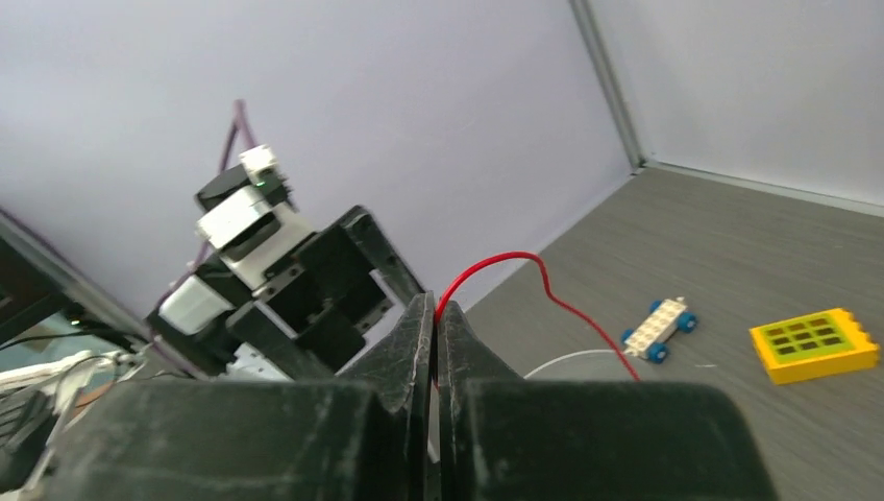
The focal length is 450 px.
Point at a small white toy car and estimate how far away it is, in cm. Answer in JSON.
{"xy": [670, 318], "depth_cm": 63.8}
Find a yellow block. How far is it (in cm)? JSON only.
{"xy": [814, 344], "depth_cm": 50.7}
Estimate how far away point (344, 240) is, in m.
0.318
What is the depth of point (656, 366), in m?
0.626
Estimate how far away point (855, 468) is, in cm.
43.7
